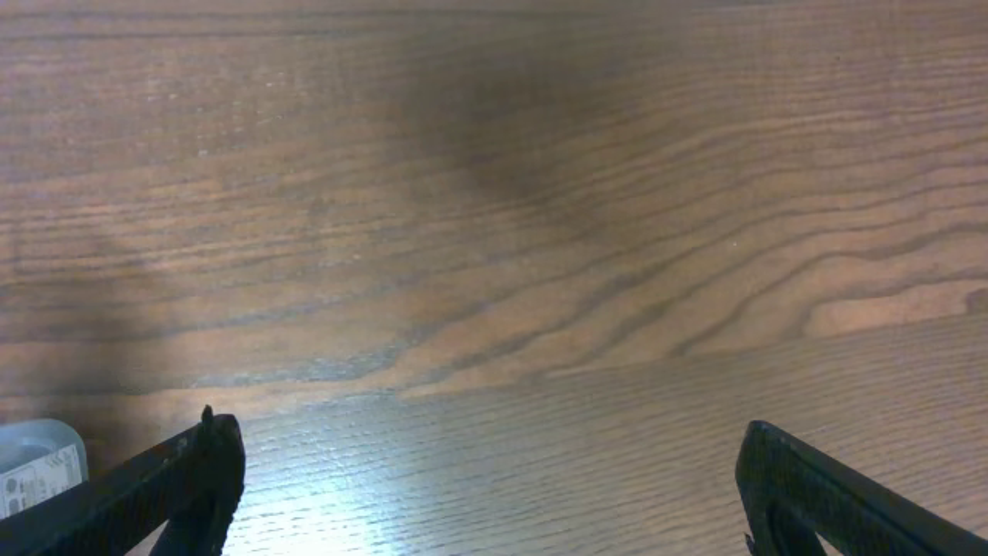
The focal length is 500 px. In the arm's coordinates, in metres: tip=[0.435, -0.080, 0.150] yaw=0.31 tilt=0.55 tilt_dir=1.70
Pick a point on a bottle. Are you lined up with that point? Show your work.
Bottle: at (42, 448)
Spot straight below the gripper: (456, 381)
Error right in the picture ~ -0.184 m
Error up in the picture ~ -0.027 m
Picture right, in the arm's axes = (cos(yaw), sin(yaw)) = (cos(0.31), sin(0.31)) = (0.952, 0.305)
Picture up, in the arm's axes = (-sin(yaw), cos(yaw)) = (-0.305, 0.952)
Move = error right * picture right + error up * picture up = -0.184 * (0.952, 0.305) + (-0.027) * (-0.305, 0.952) = (-0.167, -0.082) m
Goal = tip + move = (0.435, -0.080) + (-0.167, -0.082) = (0.268, -0.162) m
Length of the move = sqrt((-0.167)**2 + (-0.082)**2) = 0.186 m
Lined up (within 0.02 m)? 0.186 >= 0.02, so no
